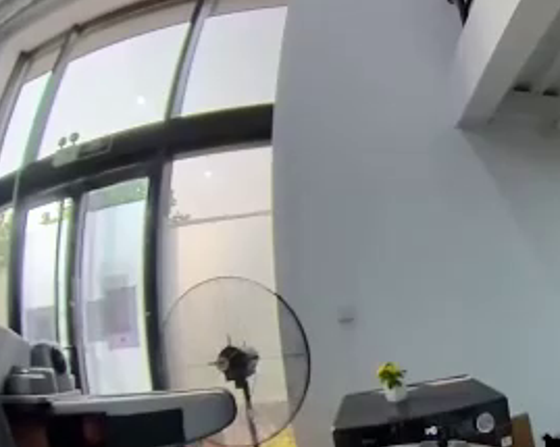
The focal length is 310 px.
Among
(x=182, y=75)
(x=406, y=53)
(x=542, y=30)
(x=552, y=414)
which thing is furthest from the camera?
(x=182, y=75)

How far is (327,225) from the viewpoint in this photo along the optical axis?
1840 millimetres

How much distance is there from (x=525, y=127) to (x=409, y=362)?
5.909ft

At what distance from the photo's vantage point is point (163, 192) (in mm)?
2579

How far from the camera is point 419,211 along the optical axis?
5.665 feet

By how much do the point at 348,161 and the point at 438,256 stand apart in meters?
0.791

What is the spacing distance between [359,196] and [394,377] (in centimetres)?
110.3

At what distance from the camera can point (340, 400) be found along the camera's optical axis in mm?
1541

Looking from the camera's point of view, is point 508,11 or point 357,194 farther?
point 357,194

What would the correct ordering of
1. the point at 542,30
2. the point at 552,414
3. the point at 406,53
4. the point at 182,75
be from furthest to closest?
the point at 182,75 > the point at 406,53 > the point at 552,414 > the point at 542,30

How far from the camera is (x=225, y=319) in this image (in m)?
1.845

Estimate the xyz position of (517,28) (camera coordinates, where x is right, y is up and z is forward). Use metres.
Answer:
(0.905, 0.949, 1.062)

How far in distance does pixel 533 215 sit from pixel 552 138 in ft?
2.208

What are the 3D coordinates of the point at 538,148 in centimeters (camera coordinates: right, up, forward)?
(164.5, 61.8, 165.9)

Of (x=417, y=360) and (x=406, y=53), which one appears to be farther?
(x=406, y=53)

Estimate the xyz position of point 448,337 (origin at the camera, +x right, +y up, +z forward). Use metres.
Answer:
(0.878, -0.623, 1.470)

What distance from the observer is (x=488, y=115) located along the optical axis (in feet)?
5.527

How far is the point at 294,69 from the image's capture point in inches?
88.48

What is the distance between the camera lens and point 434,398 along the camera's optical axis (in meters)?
0.925

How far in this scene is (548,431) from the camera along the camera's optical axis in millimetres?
1108

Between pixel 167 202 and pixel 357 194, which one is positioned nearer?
pixel 357 194

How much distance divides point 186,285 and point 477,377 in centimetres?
198.8

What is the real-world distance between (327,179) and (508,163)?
1173 mm
